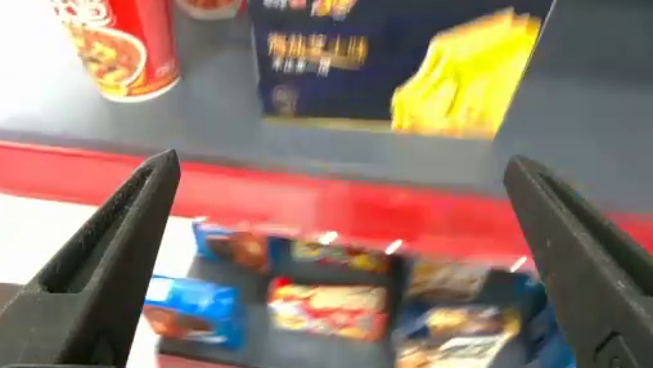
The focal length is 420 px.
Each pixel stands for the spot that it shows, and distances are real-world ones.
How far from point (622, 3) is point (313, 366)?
1.667 feet

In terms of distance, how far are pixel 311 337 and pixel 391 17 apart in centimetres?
44.3

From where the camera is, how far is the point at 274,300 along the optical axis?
518mm

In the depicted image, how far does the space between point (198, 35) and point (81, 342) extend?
324mm

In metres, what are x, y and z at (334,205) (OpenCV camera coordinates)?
(0.004, 0.013, 0.256)

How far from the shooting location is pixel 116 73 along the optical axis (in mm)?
270

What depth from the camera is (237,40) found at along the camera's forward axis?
345 millimetres

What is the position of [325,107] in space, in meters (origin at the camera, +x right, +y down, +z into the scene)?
(-0.001, -0.047, 0.264)

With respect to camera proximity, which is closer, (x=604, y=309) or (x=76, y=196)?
(x=604, y=309)

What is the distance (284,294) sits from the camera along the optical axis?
52.0 cm

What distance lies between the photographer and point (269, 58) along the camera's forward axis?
24.1cm

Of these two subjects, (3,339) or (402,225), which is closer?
(3,339)

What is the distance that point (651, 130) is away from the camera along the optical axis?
28.7 centimetres

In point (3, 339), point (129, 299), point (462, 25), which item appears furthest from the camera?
point (462, 25)

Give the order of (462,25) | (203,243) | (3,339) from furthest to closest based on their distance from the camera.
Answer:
(203,243) → (462,25) → (3,339)

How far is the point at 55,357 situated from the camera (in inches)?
2.52

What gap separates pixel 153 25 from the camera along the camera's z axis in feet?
0.850

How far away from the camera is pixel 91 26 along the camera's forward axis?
0.242 m

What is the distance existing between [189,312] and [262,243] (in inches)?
5.35

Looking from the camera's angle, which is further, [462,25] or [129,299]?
[462,25]

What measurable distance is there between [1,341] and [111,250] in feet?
0.078

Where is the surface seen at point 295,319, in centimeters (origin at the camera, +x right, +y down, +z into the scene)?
(-4.1, 17.2, 53.8)
